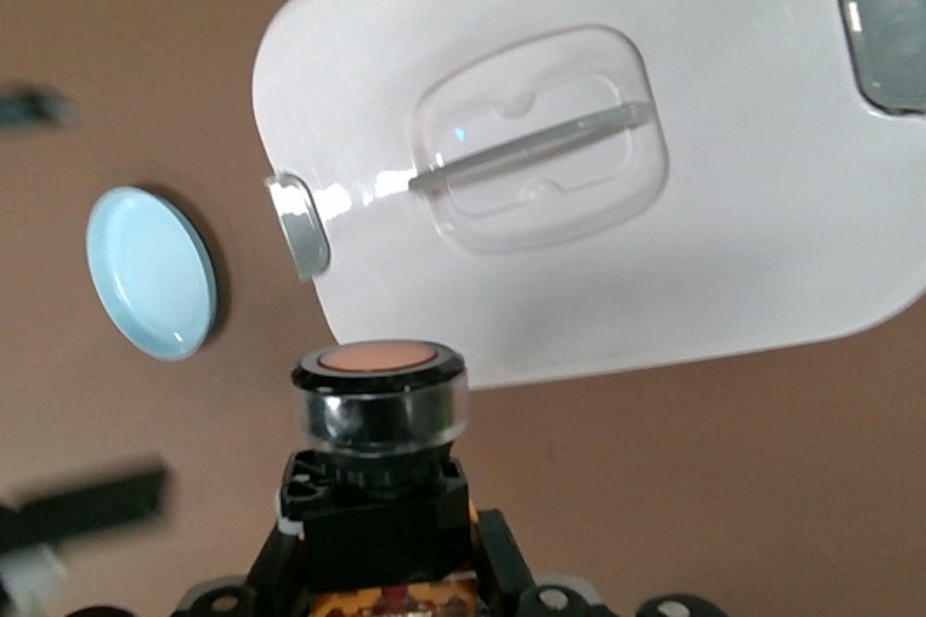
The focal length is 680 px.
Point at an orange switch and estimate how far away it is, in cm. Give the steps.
Location: (379, 398)
Opposite edges: (302, 527), (472, 511)
Span in pixels = sqrt((472 - 302)^2 + (527 - 511)^2) = 171 px
Physical span ≈ 3.3 cm
Depth = focal length * physical span / span in pixels = 680 * 3.3 / 171 = 13.1 cm
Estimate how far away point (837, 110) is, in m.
0.26
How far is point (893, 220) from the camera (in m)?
0.26
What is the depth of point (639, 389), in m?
0.51
